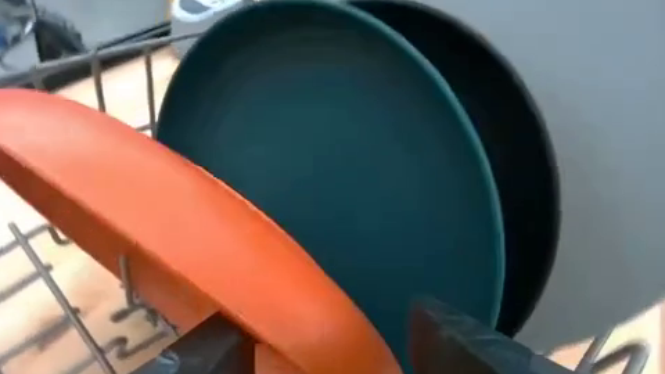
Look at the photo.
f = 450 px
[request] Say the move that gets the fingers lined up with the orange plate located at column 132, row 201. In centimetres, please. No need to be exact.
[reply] 4 left / 3 up
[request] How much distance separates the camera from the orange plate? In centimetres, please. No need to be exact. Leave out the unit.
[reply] 9
